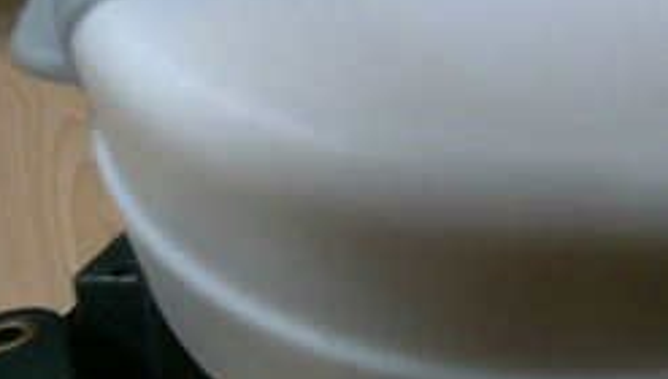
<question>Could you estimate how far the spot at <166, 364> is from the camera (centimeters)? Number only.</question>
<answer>7.6</answer>
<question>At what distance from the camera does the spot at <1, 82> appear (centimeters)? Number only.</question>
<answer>25.9</answer>
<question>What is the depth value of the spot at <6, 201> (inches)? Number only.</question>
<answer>8.1</answer>
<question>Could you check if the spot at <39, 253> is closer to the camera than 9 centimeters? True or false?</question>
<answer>False</answer>
